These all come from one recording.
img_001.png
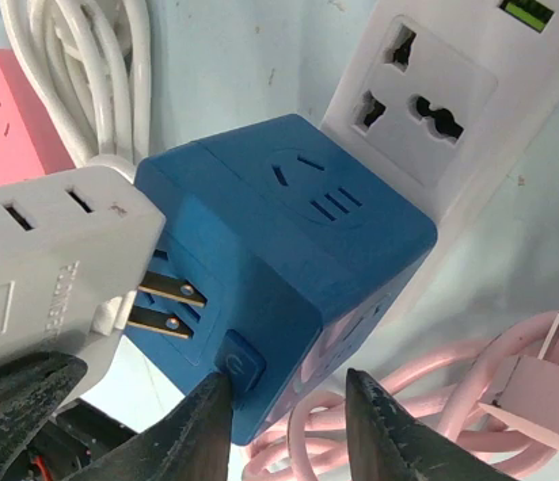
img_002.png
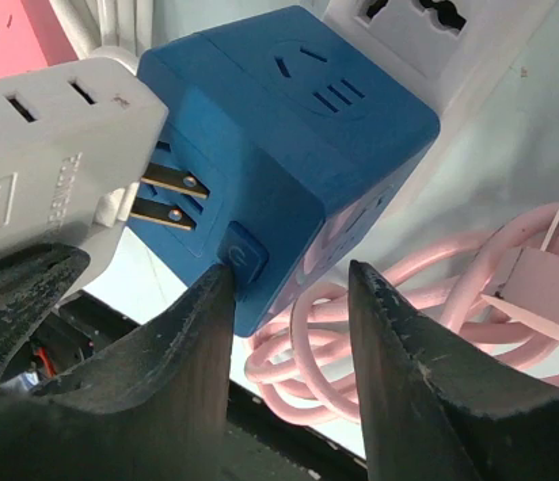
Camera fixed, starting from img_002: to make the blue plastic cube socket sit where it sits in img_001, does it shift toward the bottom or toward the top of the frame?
toward the bottom
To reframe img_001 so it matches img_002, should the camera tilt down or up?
down
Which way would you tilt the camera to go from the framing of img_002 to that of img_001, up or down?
up
